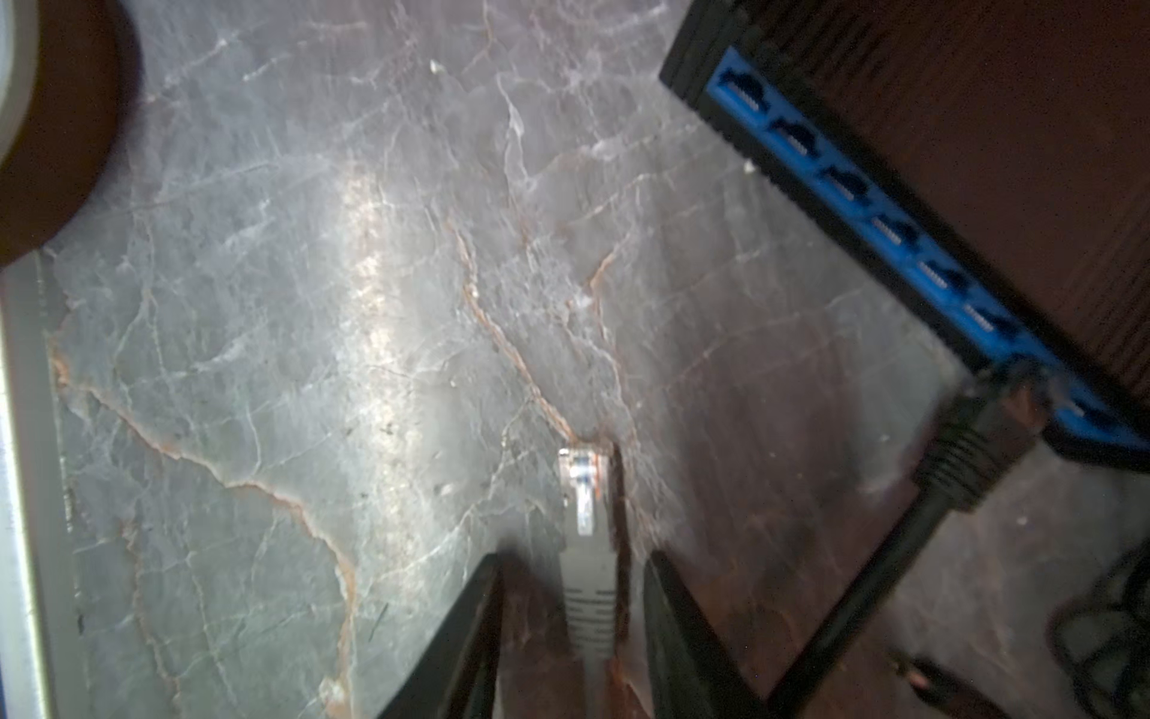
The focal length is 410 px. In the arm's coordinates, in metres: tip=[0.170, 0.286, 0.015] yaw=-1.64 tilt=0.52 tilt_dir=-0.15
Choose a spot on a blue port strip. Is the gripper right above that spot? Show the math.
Blue port strip: pixel (740, 91)
Where the gripper would land: (563, 579)
Offset right in the image ≈ 0.040 m
Offset up in the image ≈ 0.104 m
Image right, in the arm's axes = (cos(yaw), sin(yaw)) = (cos(-1.64), sin(-1.64)) = (-0.069, -0.998)
Image up, in the arm's axes = (-sin(yaw), cos(yaw)) = (0.998, -0.069)
Move = offset right × image right + offset up × image up = 0.040 × (-0.069, -0.998) + 0.104 × (0.998, -0.069) = (0.101, -0.047) m
Target = tip + move = (0.170, 0.286) + (0.101, -0.047) = (0.271, 0.239) m
Distance to move = √(0.101² + (-0.047)²) = 0.111 m
Lined up (within 0.02 m)? 0.111 ≥ 0.02, so no
